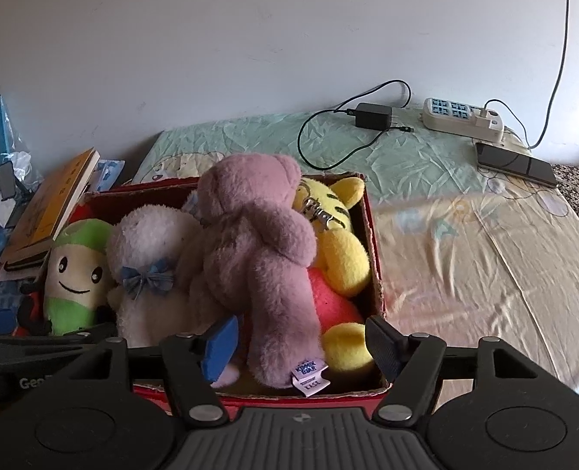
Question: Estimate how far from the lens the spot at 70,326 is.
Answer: ~212 mm

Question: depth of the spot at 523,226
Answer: ~375 mm

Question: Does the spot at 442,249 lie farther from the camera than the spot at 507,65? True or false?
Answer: false

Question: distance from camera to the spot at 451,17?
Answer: ~478 mm

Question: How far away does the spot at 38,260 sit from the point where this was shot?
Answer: ~415 mm

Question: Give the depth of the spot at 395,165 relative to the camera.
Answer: ~491 mm

